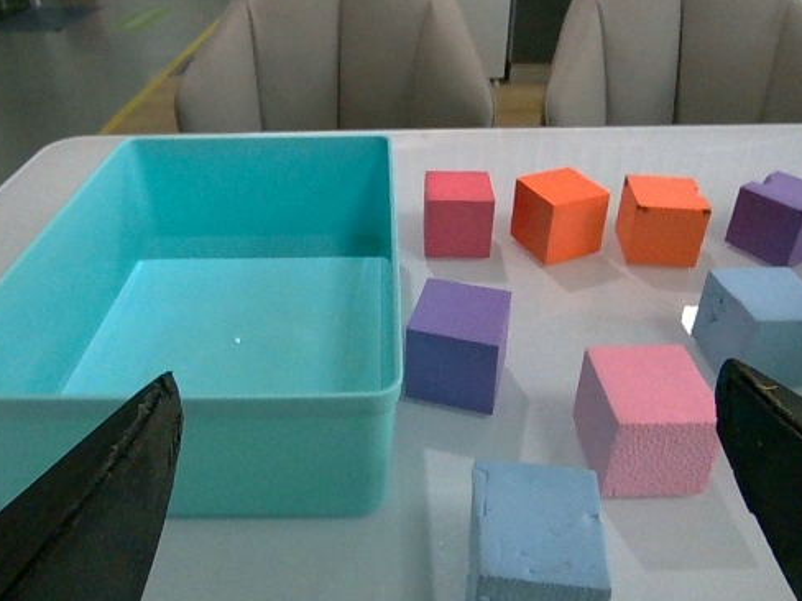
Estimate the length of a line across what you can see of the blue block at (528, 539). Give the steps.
Actual size ≈ 5.7 cm
Opposite edges: (471, 536), (604, 544)
Size in pixels = √((604 - 471)² + (544 - 536)²) = 133 px
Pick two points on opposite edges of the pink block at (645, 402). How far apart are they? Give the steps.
Actual size ≈ 8.3 cm
Opposite edges: (644, 347), (648, 497)
Size in pixels = √((648 - 644)² + (497 - 347)²) = 150 px
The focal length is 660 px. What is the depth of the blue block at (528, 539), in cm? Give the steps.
Depth = focal length × actual size / size in pixels = 660 × 5.7 / 133 = 28.3 cm
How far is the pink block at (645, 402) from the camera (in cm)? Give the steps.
Depth = focal length × actual size / size in pixels = 660 × 8.3 / 150 = 36.5 cm
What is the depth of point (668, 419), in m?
0.341
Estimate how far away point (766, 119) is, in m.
0.975
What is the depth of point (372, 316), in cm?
52.3
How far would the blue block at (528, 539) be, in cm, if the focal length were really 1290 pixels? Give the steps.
Depth = focal length × actual size / size in pixels = 1290 × 5.7 / 133 = 55.3 cm
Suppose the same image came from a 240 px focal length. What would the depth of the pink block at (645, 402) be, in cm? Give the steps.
Depth = focal length × actual size / size in pixels = 240 × 8.3 / 150 = 13.3 cm
